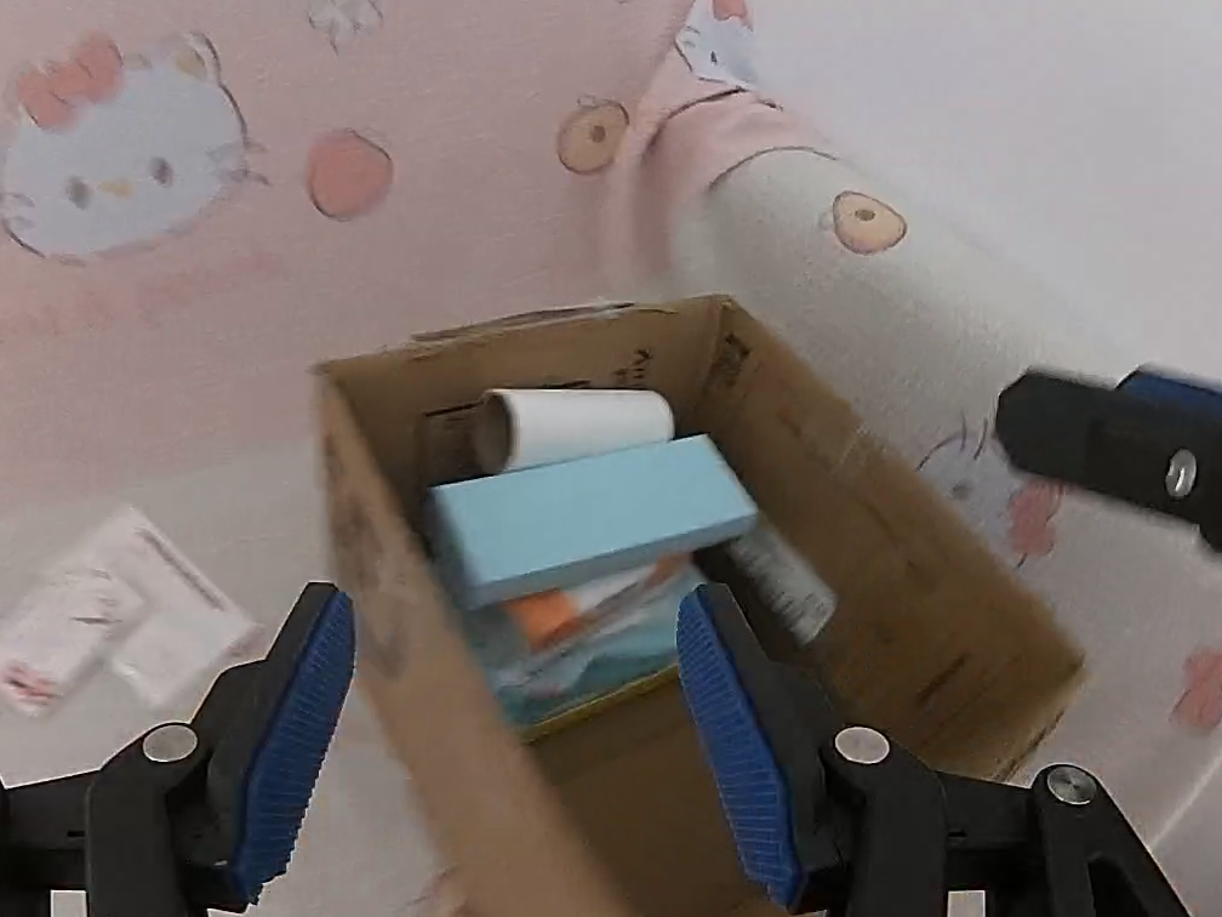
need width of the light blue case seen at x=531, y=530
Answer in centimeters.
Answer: Around 5.8 cm
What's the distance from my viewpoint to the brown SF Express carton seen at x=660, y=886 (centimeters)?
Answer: Around 32.9 cm
